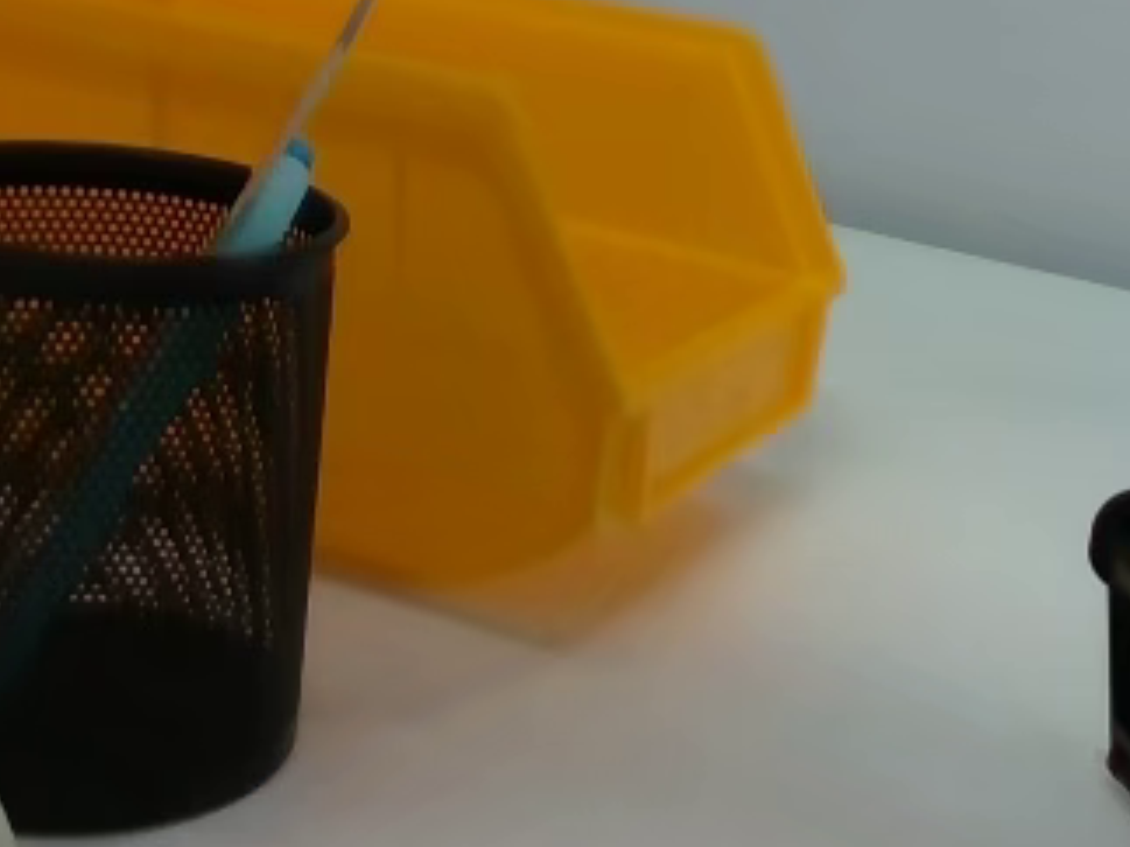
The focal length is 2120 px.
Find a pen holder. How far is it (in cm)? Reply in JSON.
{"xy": [89, 393], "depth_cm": 34.7}
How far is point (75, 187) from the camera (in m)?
0.41
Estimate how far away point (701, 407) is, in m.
0.49
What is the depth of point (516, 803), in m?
0.40
